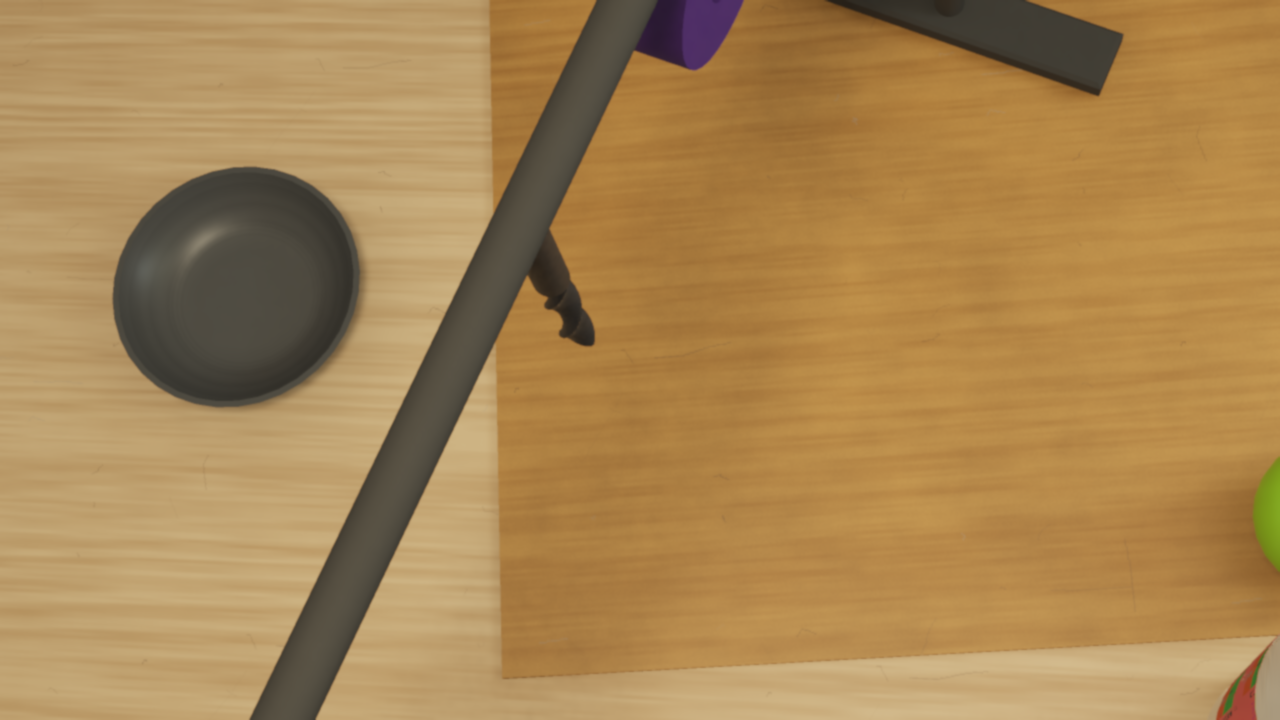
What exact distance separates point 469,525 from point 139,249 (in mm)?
207

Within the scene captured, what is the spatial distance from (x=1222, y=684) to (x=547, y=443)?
314mm

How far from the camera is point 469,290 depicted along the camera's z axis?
514 mm

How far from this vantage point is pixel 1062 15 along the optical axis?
100.7cm

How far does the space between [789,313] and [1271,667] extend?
315 millimetres

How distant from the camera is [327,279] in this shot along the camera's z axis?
1.021 metres

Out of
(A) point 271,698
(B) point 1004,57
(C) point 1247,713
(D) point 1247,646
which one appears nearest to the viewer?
(A) point 271,698

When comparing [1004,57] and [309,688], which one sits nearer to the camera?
[309,688]

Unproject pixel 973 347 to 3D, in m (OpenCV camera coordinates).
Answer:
(0.150, -0.006, 0.979)

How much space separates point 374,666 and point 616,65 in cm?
50.2

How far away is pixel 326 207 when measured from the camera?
1.014m

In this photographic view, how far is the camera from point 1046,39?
1.005 meters

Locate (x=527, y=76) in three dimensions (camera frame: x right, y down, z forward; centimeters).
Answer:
(-5.4, -13.6, 104.4)

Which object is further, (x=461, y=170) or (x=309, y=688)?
(x=461, y=170)

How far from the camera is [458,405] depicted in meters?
0.511

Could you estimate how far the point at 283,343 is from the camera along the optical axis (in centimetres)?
101.7

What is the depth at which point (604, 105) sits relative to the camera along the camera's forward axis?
530 mm

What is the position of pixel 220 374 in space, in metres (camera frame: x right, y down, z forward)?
(-0.196, 0.007, 1.014)

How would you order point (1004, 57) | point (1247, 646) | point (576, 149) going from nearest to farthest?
1. point (576, 149)
2. point (1247, 646)
3. point (1004, 57)

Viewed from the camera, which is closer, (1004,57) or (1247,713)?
(1247,713)

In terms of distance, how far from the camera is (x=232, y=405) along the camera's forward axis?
990mm

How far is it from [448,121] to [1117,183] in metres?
0.317

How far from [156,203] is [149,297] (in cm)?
4.4
